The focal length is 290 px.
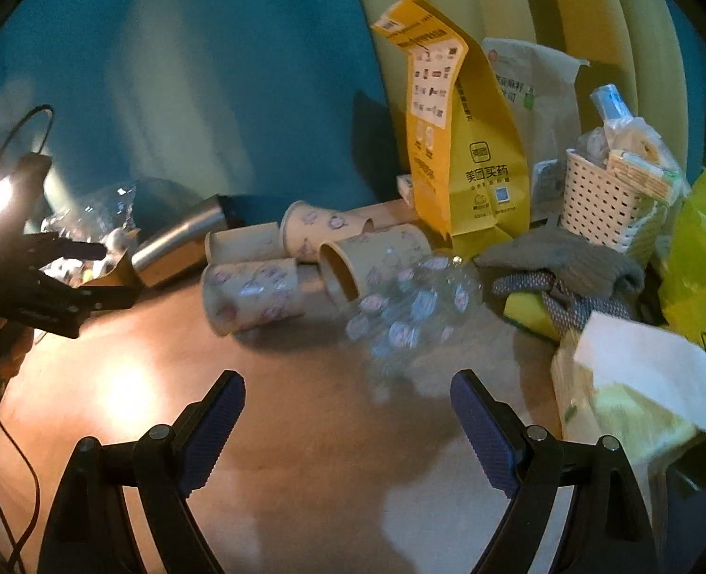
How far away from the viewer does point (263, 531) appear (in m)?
0.127

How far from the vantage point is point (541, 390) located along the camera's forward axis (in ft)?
0.544

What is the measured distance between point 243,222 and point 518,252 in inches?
12.77

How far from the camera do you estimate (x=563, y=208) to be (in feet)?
0.783

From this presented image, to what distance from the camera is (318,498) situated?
0.144 meters

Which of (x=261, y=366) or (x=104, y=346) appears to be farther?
(x=104, y=346)

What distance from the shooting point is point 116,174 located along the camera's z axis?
32.8cm

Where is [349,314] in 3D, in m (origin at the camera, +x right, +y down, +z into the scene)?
(-0.002, 0.022, 0.237)

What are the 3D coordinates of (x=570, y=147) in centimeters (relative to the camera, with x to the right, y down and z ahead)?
(23.1, -14.9, 21.8)

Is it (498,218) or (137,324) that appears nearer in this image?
(498,218)

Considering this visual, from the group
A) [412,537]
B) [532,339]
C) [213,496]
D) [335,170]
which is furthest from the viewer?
[335,170]

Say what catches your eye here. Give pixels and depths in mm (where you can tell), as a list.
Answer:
- white basket (606,200)
- clear plastic bottle (413,309)
- tissue pack (630,393)
- wooden table (305,445): 175 mm

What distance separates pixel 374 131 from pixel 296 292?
0.287 meters

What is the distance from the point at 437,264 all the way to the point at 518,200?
127 millimetres

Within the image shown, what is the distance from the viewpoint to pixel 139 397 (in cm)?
21.8

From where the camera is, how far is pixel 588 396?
0.111 metres

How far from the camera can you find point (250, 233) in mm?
308

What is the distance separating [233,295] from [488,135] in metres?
0.254
